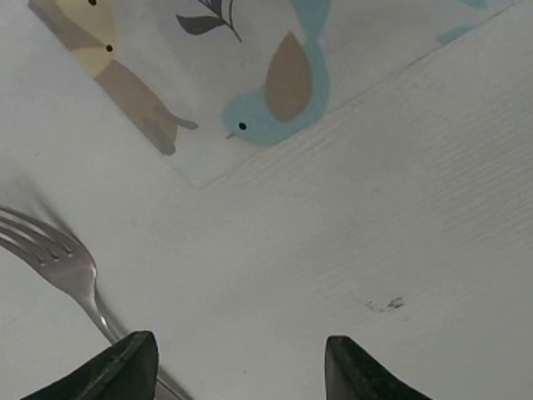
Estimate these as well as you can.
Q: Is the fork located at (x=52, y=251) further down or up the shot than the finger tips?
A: up
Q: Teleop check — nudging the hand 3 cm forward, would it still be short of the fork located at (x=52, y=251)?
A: yes
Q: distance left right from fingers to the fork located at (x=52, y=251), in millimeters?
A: left: 82
